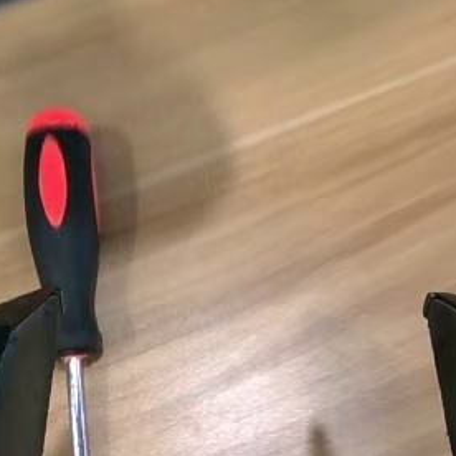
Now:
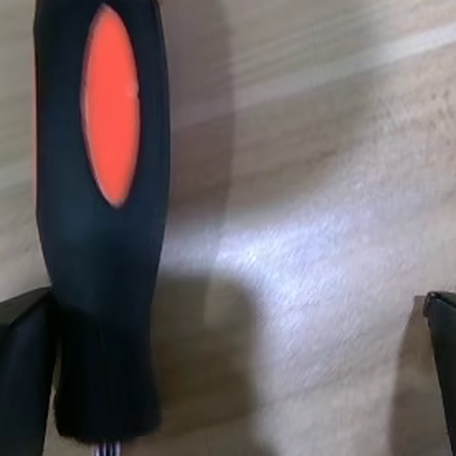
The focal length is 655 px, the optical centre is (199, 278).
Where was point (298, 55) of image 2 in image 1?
[182, 153]
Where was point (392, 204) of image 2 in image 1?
[240, 222]
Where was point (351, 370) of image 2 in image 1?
[225, 311]
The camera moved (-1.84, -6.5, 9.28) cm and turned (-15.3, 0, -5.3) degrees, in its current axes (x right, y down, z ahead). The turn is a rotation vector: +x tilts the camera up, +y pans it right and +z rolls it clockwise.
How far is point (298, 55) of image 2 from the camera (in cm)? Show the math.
Match in image 1: (182, 153)
Lens distortion: small
With the camera's turn undone = (182, 153) rotated by (15.3, 0, 5.3) degrees = (202, -44)
Parallax in y = -44 − 55 = -99 px
Pixels from centre = -44 − 278 = -322 px
Depth = (focal length × move down − pixels from centre × move ahead) / parallax = (655 × (-6.5) − (-322) × 9.28) / (-99) = (-4257.5 − (-2988.16)) / (-99) = -1269.34 / (-99) = 12.8 cm
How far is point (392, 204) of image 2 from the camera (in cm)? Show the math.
Match in image 1: (240, 222)
Lens distortion: small
With the camera's turn undone = (240, 222) rotated by (15.3, 0, 5.3) degrees = (256, 42)
Parallax in y = 42 − 204 = -162 px
Pixels from centre = 42 − 278 = -236 px
Depth = (focal length × move down − pixels from centre × move ahead) / parallax = (655 × (-6.5) − (-236) × 9.28) / (-162) = (-4257.5 − (-2190.08)) / (-162) = -2067.42 / (-162) = 12.8 cm
